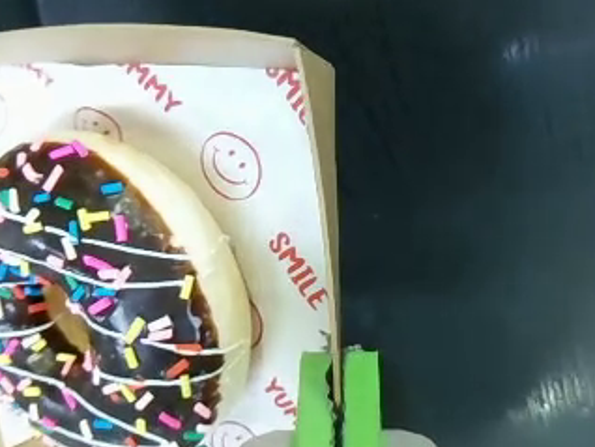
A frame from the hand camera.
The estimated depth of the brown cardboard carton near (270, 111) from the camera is 0.146m.
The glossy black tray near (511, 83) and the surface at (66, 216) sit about 0.171m from each other.
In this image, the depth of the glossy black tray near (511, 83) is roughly 0.245m.
